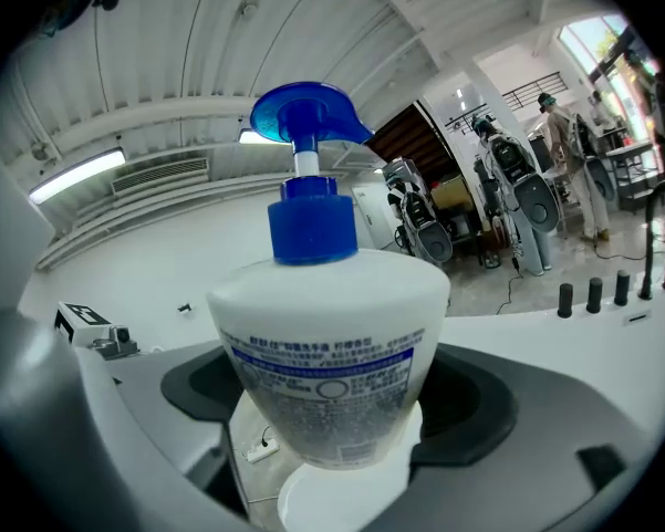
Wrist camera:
**Question:** From the camera's point of view, is the surface at (452, 283) more than 1 m away?
**Answer:** Yes

**Question:** Which is farther from the spot the photo was taken from, the surface at (209, 325) or the surface at (428, 168)?
**Answer:** Farther: the surface at (428, 168)

**Question:** Depth of the surface at (435, 136) from the viewer in m?
**Answer:** 2.61 m from the camera.

**Question:** Determine whether the surface at (390, 247) or the surface at (357, 148) is closer to the camera.
**Answer:** That's the surface at (357, 148).

**Question:** Estimate how far from the lens the surface at (183, 263) is. Report lengths in m.
**Answer:** Looks like 2.00 m.

**Question:** Report the point-to-point distance between the surface at (435, 136) and the surface at (209, 325). Report lengths in m.
**Answer:** Estimated: 5.35 m.

